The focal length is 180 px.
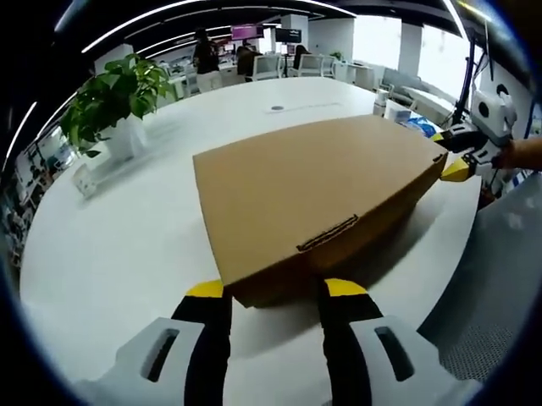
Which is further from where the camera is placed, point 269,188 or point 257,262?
point 269,188

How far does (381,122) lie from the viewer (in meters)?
0.21

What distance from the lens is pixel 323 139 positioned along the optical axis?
171 millimetres

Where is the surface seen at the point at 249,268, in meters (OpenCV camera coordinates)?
(-0.014, 0.033, 0.081)

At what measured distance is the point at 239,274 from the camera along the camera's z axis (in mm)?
79

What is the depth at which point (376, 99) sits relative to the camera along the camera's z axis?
339 millimetres

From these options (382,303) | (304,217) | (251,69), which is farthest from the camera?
(251,69)

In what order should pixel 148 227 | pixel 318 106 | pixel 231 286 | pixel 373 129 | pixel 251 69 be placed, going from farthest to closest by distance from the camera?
1. pixel 251 69
2. pixel 318 106
3. pixel 148 227
4. pixel 373 129
5. pixel 231 286

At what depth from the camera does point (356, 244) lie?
116mm

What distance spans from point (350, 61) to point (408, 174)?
5817 mm

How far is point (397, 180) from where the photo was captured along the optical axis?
118 mm

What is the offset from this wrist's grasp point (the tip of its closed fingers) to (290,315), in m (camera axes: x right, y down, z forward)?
(0.016, 0.064, 0.029)

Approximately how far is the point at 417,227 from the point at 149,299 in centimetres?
38.3

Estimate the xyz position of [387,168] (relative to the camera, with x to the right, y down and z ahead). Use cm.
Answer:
(9.3, -2.7, 12.9)

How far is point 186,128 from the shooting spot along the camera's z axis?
1.514 ft

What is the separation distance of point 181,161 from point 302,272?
35.1 centimetres

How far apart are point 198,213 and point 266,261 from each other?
0.19 meters

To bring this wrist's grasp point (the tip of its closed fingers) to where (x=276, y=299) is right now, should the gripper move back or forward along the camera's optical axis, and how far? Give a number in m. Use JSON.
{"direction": "forward", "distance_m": 0.040}

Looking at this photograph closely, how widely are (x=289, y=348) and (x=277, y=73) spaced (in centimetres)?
302.9

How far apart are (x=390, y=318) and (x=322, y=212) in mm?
69

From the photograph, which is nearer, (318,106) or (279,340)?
(279,340)

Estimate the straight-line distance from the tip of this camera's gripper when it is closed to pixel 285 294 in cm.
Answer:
6.5

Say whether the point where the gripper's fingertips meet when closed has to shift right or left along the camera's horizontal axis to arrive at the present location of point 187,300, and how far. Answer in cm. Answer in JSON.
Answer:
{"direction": "left", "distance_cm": 4.5}

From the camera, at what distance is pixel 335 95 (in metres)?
0.65

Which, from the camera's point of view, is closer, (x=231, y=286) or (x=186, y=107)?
(x=231, y=286)

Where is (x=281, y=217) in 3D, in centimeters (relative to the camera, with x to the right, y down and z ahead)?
(0.2, 1.0, 10.2)

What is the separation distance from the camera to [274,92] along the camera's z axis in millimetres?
674
